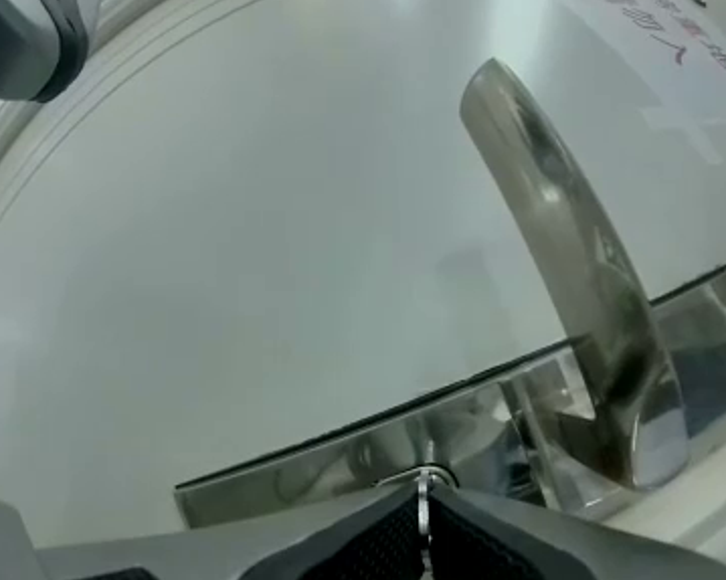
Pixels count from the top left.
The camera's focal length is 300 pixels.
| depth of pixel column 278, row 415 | 5.3 inches. |
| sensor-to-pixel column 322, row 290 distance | 5.7 inches. |
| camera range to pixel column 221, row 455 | 5.3 inches. |
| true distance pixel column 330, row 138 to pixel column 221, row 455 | 7.0 inches. |
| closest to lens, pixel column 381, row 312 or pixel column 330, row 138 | Pixel column 381, row 312. |
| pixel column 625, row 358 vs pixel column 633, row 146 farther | Pixel column 633, row 146. |
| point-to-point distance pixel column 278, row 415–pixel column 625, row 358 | 5.3 inches. |
